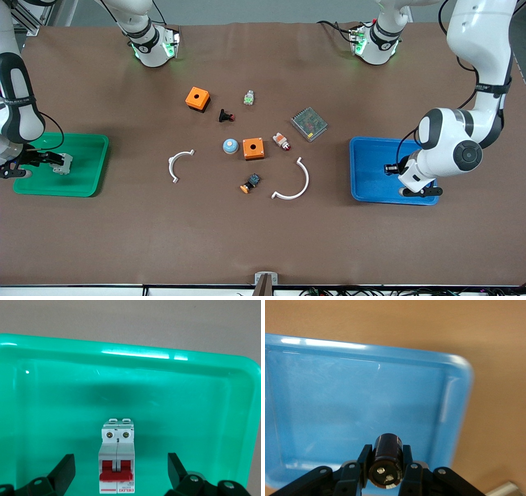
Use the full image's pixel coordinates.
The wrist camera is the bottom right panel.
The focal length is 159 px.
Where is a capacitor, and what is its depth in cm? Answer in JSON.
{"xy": [386, 460], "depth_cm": 12.6}
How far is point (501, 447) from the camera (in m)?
0.301
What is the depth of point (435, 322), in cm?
22.9
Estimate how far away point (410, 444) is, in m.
0.290
